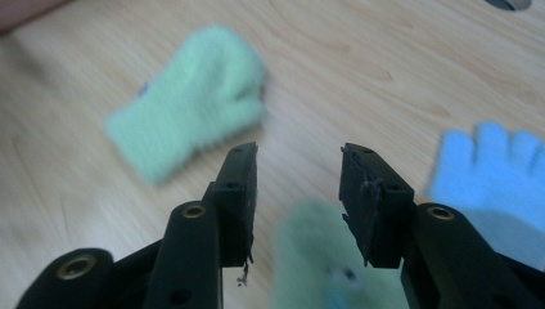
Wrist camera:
If the hand sits mid-frame, which side of it, right or left, has less room to spare because of the blue glove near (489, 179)? Answer: right
Which way would a fan aimed from the green mitten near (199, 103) at the blue glove push the air, right or left as seen by the camera? Answer: right
